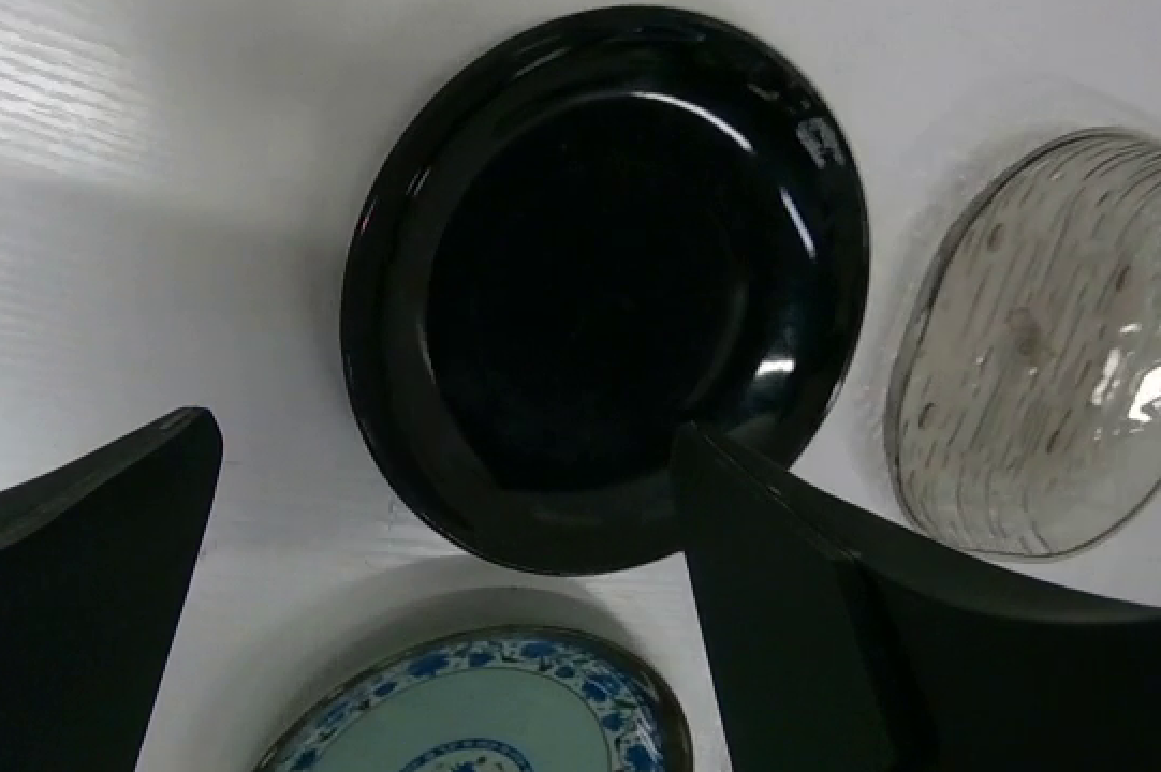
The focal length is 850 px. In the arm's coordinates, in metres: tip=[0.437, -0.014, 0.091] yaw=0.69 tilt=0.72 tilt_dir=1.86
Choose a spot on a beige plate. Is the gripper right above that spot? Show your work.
Beige plate: at (1033, 342)
Spot straight below the gripper: (373, 358)
Offset right in the image ≈ 0.234 m
Offset up in the image ≈ -0.015 m
Image right, in the arm's axes = (cos(yaw), sin(yaw)) = (cos(0.69), sin(0.69)) = (0.771, 0.637)
Image up, in the arm's axes = (-sin(yaw), cos(yaw)) = (-0.637, 0.771)
Move = offset right × image right + offset up × image up = 0.234 × (0.771, 0.637) + (-0.015) × (-0.637, 0.771) = (0.190, 0.137) m
Target = tip + move = (0.437, -0.014) + (0.190, 0.137) = (0.627, 0.123) m
Distance to move = √(0.190² + 0.137²) = 0.234 m
Lined up (within 0.02 m)? 0.234 ≥ 0.02, so no
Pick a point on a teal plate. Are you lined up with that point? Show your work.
Teal plate: at (464, 751)
Spot straight below the gripper: (373, 358)
Offset right in the image ≈ 0.029 m
Offset up in the image ≈ -0.131 m
Image right, in the arm's axes = (cos(yaw), sin(yaw)) = (cos(0.69), sin(0.69)) = (0.771, 0.637)
Image up, in the arm's axes = (-sin(yaw), cos(yaw)) = (-0.637, 0.771)
Move = offset right × image right + offset up × image up = 0.029 × (0.771, 0.637) + (-0.131) × (-0.637, 0.771) = (0.106, -0.083) m
Target = tip + move = (0.437, -0.014) + (0.106, -0.083) = (0.543, -0.097) m
Distance to move = √(0.106² + (-0.083)²) = 0.135 m
Lined up (within 0.02 m)? 0.135 ≥ 0.02, so no
